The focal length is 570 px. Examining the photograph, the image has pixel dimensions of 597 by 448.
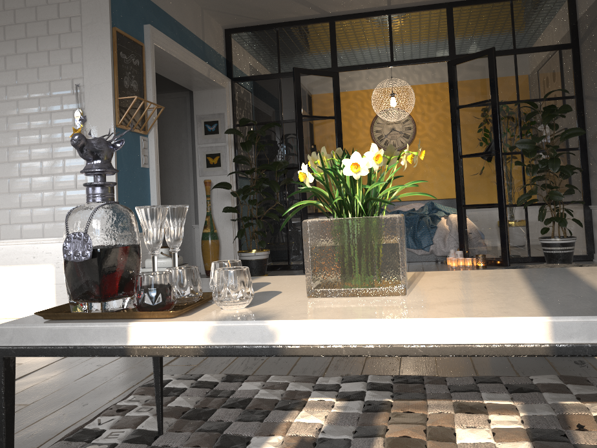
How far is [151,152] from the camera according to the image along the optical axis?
4.80 m

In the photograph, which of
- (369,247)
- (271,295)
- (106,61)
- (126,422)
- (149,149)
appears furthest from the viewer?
(149,149)

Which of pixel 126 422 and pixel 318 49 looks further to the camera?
pixel 318 49

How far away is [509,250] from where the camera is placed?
6.38 metres

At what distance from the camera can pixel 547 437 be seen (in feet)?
5.50

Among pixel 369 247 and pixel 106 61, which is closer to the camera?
pixel 369 247

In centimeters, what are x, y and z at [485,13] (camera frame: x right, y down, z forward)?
(212, -238, 633)

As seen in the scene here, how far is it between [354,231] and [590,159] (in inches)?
226

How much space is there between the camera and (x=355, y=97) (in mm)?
9294

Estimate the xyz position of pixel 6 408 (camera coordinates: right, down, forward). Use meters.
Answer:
(-0.58, 0.36, 1.15)

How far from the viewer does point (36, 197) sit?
14.3ft

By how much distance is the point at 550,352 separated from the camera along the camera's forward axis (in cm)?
94

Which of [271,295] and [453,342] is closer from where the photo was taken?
[453,342]

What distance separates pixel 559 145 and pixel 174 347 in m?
6.11

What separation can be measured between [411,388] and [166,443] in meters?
0.92

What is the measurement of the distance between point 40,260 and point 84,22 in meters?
1.85

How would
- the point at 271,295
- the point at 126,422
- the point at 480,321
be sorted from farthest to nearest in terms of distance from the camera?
the point at 126,422 > the point at 271,295 > the point at 480,321

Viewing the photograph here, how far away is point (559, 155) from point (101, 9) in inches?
180

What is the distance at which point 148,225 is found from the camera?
1378 mm

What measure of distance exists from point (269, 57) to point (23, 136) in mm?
3326

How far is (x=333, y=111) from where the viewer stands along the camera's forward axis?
21.8ft

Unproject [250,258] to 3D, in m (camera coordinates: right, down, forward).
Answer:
(-0.51, 0.37, 6.15)

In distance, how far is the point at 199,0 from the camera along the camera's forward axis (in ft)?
19.6
